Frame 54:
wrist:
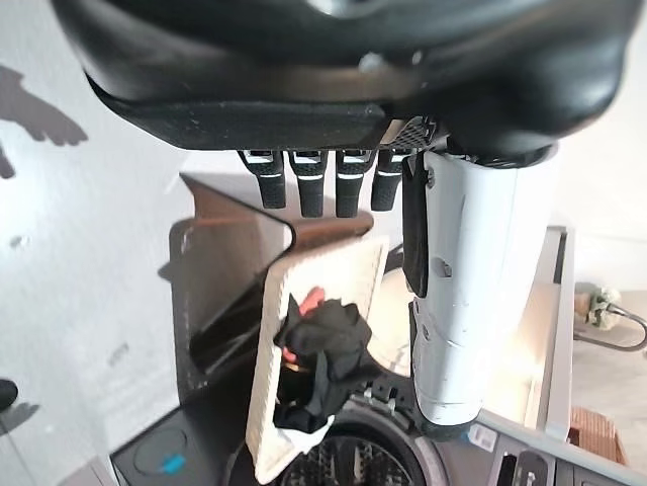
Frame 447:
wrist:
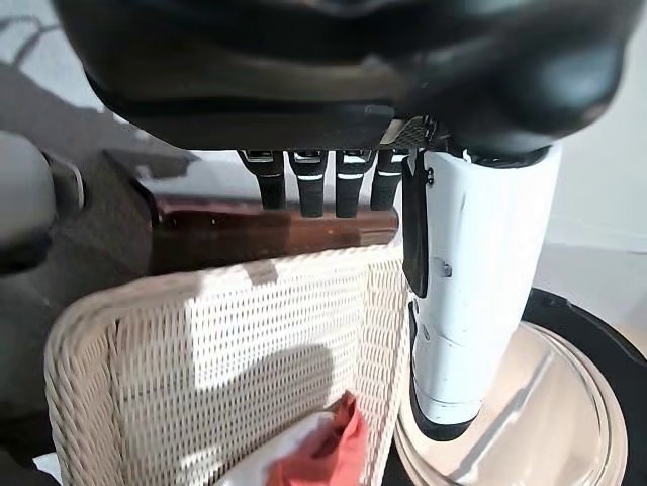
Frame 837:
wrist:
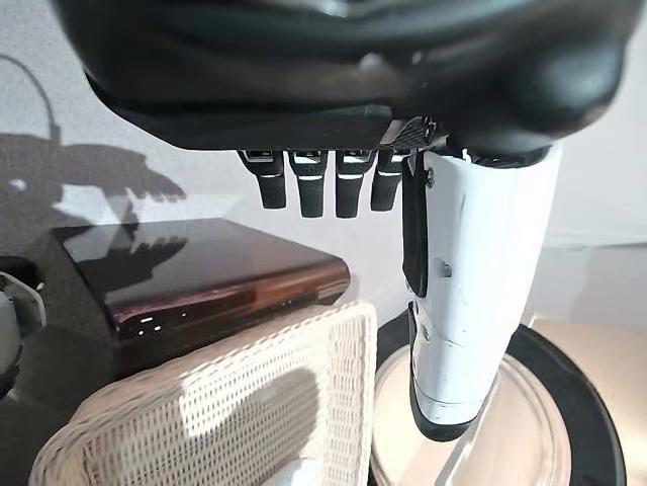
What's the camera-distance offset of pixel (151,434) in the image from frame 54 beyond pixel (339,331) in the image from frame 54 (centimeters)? 13.2 centimetres
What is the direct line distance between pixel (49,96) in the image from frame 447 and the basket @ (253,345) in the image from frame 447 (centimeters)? 43.0 centimetres
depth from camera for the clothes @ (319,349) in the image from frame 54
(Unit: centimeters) 50.5 centimetres
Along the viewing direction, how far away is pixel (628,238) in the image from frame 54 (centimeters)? 145.5 centimetres
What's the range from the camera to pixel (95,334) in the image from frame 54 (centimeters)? 56.7 centimetres
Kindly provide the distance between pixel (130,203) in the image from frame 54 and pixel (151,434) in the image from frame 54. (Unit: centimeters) 47.2 centimetres
